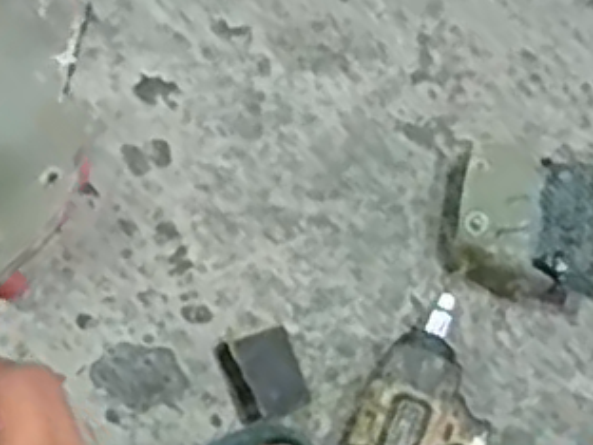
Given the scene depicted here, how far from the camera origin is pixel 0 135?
0.354 m

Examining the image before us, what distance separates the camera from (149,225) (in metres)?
0.893

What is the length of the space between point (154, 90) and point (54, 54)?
22.03 inches

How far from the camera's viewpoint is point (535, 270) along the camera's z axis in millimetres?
891

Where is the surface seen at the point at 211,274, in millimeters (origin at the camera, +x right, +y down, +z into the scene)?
(-71, 44, 891)

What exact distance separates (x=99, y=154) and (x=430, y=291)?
30.3 cm

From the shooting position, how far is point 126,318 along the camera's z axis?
0.874 m

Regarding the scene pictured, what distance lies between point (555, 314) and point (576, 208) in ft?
0.297

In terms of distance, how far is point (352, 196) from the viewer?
36.52 inches

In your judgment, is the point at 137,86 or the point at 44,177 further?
the point at 137,86

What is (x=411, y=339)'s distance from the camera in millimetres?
862

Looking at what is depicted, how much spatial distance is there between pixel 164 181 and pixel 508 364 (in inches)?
12.82

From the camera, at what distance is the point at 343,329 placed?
90.1 cm

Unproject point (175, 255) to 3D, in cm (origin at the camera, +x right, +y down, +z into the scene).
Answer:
(-10.1, 2.8, 89.1)

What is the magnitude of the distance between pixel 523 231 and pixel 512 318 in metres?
0.079

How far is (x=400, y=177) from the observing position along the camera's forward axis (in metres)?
0.938

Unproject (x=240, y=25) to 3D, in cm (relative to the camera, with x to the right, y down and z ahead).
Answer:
(-5.0, -17.2, 94.5)

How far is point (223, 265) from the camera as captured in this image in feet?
2.934

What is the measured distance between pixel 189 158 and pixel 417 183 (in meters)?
0.197
